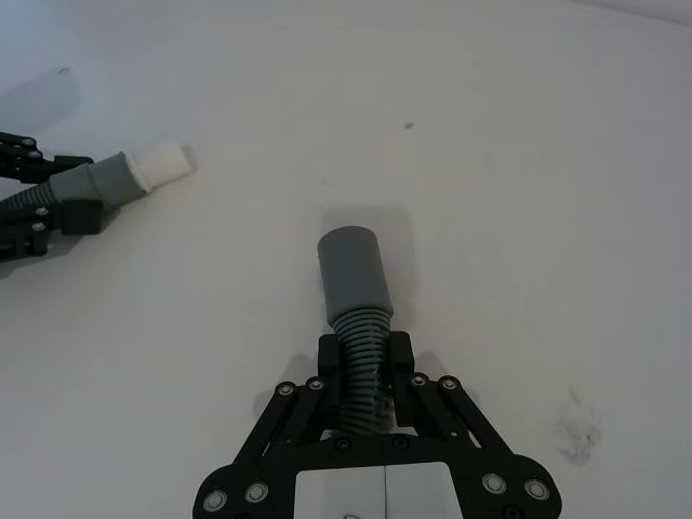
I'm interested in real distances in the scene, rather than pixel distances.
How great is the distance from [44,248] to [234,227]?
0.303 feet

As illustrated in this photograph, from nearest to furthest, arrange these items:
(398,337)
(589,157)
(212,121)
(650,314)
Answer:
1. (398,337)
2. (650,314)
3. (589,157)
4. (212,121)

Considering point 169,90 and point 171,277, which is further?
point 169,90

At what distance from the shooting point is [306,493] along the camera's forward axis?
0.097 m

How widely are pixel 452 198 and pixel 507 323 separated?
0.070 meters

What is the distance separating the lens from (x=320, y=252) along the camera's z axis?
0.618 feet

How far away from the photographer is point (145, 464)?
183mm

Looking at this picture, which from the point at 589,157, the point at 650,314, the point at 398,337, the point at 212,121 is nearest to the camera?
the point at 398,337

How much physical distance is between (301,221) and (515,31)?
18.4 cm

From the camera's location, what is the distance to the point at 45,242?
8.23 inches

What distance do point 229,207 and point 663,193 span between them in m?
0.227

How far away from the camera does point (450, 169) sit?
0.230 m

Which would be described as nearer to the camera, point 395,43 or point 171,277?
point 171,277

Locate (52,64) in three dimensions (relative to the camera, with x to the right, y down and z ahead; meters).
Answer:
(-0.214, -0.142, 0.305)

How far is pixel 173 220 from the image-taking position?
0.234 metres

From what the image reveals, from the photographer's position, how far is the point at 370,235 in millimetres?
189

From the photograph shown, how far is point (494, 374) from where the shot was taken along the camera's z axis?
0.187 metres

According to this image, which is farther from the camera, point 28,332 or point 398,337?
point 28,332

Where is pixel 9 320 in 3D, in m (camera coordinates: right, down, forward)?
(-0.176, 0.032, 0.218)

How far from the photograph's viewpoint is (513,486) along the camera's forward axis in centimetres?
9.8

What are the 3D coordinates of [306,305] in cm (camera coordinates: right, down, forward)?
(-2.0, 2.2, 20.7)

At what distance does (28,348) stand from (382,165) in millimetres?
205

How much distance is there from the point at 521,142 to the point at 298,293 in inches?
5.78
